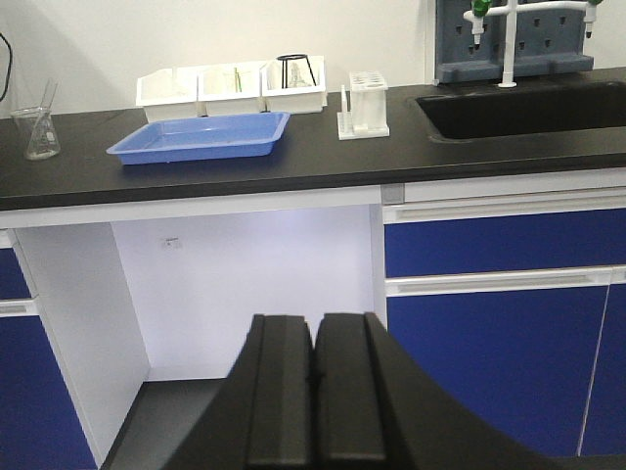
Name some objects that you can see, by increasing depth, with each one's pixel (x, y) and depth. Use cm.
1. blue cabinet: [586, 238], 81.2 cm
2. blue cabinet: [13, 285], 89.9 cm
3. blue cabinet: [521, 361], 91.7 cm
4. blue cabinet: [605, 427], 97.3 cm
5. blue cabinet: [40, 428], 105.6 cm
6. blue plastic tray: [251, 134], 105.8 cm
7. white plastic bin: [312, 98], 117.2 cm
8. black sink: [487, 114], 122.1 cm
9. white plastic bin: [223, 88], 124.9 cm
10. dark gray drying rack: [550, 41], 132.1 cm
11. white plastic bin: [164, 94], 132.1 cm

